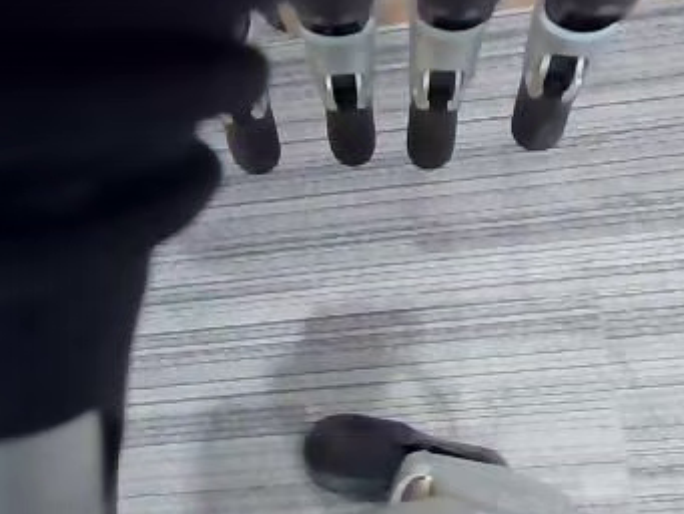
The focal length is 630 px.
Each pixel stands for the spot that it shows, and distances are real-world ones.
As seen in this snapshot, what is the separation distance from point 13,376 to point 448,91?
0.139 metres

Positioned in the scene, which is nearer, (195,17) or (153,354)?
(195,17)

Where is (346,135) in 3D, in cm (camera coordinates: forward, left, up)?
(21.2, -0.1, 4.1)

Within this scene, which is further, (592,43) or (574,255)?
(574,255)

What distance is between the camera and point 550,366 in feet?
1.831

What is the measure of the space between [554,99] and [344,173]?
1.432ft

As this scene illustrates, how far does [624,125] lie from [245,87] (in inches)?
23.39

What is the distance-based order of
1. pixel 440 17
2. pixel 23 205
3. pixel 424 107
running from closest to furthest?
pixel 23 205
pixel 440 17
pixel 424 107

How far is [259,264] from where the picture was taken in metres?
0.594

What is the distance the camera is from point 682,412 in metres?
0.542

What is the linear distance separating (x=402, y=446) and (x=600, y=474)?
0.170m

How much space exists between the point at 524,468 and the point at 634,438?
3.82 inches

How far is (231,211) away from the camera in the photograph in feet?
1.986

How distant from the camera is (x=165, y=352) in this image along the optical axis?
0.586 metres

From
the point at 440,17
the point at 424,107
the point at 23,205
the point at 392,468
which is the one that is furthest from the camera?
the point at 392,468

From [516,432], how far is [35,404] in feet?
1.680

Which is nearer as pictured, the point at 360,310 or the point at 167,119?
the point at 167,119

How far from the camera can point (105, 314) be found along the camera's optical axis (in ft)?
0.262

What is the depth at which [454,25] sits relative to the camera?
0.137 metres

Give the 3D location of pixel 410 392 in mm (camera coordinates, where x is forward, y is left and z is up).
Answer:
(563, -61, -121)

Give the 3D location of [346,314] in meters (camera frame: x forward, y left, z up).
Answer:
(0.580, -0.004, -0.053)

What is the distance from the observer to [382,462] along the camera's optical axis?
529mm

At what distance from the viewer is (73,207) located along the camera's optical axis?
0.065m
